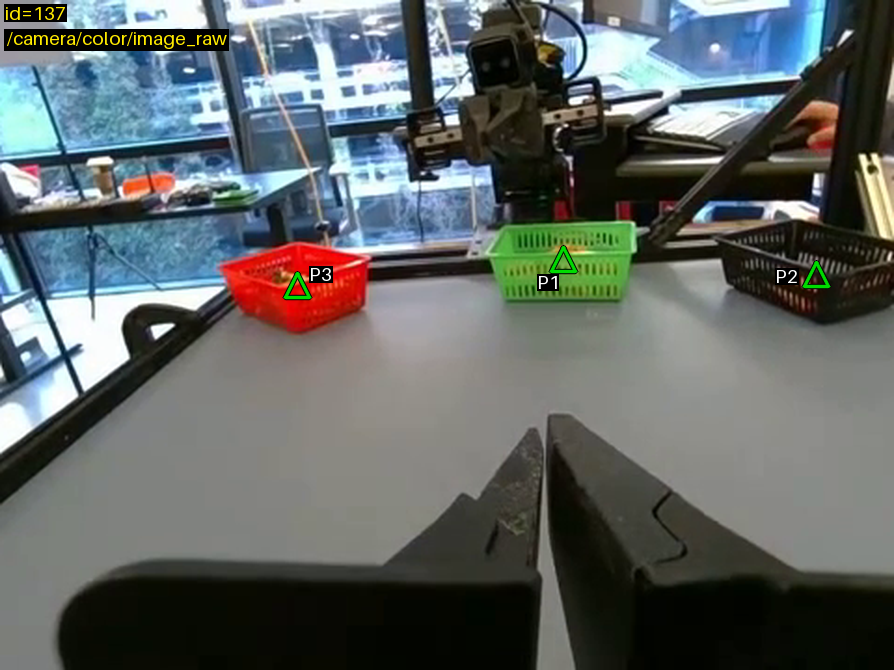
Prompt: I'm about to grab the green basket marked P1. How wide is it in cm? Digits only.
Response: 14.2

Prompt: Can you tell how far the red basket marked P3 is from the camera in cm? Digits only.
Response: 61.0

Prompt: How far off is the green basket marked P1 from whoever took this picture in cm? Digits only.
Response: 61.4

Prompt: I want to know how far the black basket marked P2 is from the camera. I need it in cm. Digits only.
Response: 51.6

